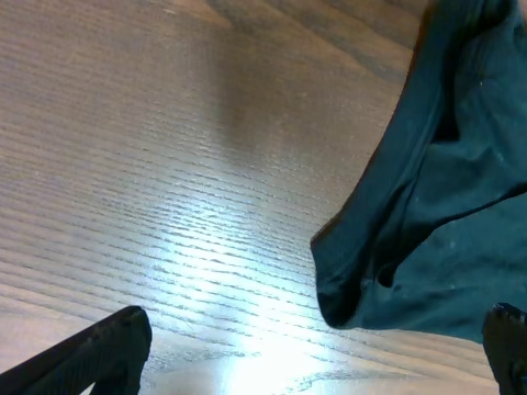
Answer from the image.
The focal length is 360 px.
<question>What's the distance between the gripper's fingertips and the fabric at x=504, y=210? [mm] No need to be exact.</question>
<answer>178 millimeters</answer>
